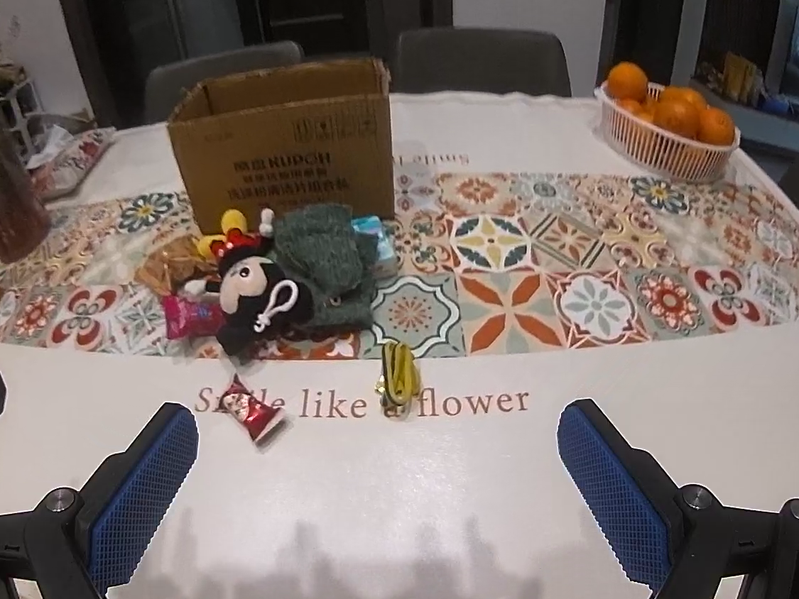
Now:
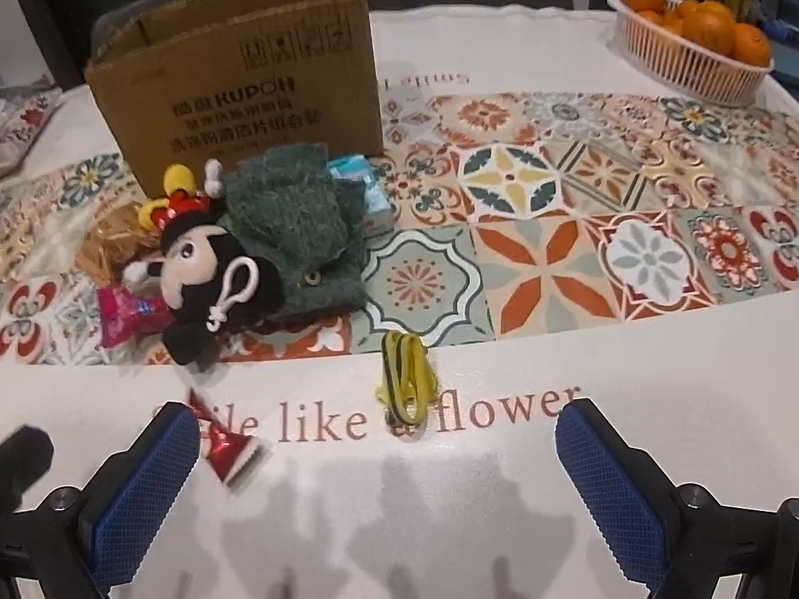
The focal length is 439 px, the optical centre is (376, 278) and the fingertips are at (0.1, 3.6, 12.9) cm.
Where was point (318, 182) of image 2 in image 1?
[344, 233]
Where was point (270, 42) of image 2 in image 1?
[316, 124]
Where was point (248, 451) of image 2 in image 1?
[276, 419]
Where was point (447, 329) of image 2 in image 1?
[430, 346]
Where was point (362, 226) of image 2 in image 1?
[374, 269]
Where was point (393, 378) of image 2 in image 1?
[389, 375]
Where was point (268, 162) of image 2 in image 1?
[308, 215]
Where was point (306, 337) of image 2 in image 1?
[326, 345]
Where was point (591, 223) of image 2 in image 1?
[551, 277]
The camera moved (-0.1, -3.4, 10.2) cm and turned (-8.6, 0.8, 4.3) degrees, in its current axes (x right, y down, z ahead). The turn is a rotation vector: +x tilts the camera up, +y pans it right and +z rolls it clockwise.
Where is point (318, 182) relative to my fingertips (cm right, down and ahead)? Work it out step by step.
In image 1: (344, 233)
Lens distortion: too large to triangulate
Depth by eye: about 28.8 cm
Right of the camera = (x - centre x) * depth / focal length = (318 - 376) * 28.8 / 439 = -3.8 cm
Down from the camera = (y - centre y) * depth / focal length = (182 - 278) * 28.8 / 439 = -6.3 cm
From the fingertips = (right, down, depth) - fingertips = (-3.8, -6.3, 28.8) - (0.1, 3.6, 12.9) = (-3.9, -9.9, 15.9) cm
Between the fingers? no
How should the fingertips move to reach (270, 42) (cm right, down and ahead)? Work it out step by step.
In image 1: (316, 124)
Lens distortion: too large to triangulate
Depth by eye: about 28.0 cm
Right of the camera: about -7.7 cm
Down from the camera: about -17.2 cm
From the fingertips = (right, down, depth) - fingertips = (-7.7, -17.2, 28.0) - (0.1, 3.6, 12.9) = (-7.8, -20.8, 15.1) cm
Between the fingers? no
